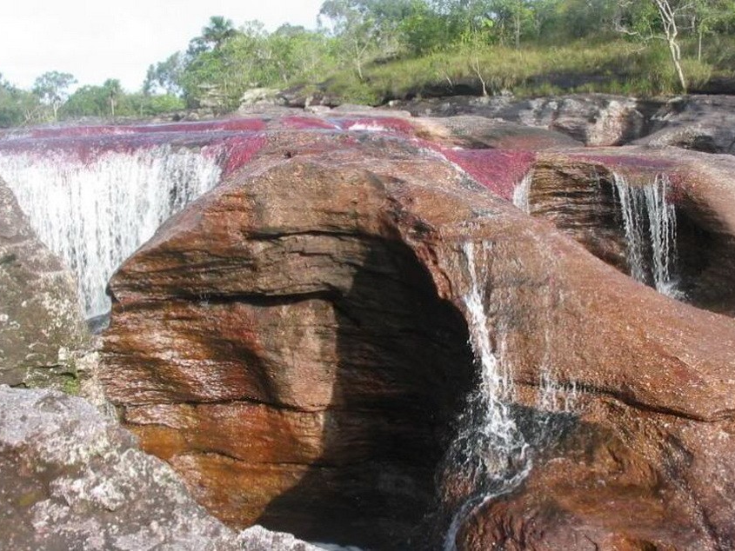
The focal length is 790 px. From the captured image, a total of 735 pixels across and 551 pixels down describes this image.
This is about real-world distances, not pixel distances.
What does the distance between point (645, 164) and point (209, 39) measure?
65.5m

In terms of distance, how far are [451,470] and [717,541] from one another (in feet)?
5.00

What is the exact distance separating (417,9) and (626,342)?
33769mm

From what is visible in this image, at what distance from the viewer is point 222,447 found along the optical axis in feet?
20.7

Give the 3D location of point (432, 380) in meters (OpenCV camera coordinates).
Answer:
(0.48, 0.78, 5.86)

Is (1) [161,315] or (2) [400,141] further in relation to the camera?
(2) [400,141]

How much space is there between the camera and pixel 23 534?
10.2 feet

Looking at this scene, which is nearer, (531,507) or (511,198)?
(531,507)

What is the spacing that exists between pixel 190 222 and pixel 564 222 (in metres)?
4.59

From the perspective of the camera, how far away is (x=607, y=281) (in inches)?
189

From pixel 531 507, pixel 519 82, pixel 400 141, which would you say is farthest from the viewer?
pixel 519 82

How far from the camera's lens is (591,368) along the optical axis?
179 inches

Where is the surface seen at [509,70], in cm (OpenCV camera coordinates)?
(486, -702, 2716)

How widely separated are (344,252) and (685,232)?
14.2 feet

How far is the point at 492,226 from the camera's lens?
16.5 ft

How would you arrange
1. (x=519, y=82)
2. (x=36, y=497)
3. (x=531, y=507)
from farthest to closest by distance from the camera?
1. (x=519, y=82)
2. (x=531, y=507)
3. (x=36, y=497)

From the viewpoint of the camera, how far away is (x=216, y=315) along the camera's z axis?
19.6ft

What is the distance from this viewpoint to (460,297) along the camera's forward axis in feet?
16.0

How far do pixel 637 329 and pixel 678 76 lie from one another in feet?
63.4

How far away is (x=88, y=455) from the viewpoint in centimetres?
340

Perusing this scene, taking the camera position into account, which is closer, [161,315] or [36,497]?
[36,497]

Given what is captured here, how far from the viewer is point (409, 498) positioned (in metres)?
6.38

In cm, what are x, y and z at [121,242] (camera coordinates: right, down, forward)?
(-278, -38, 893)
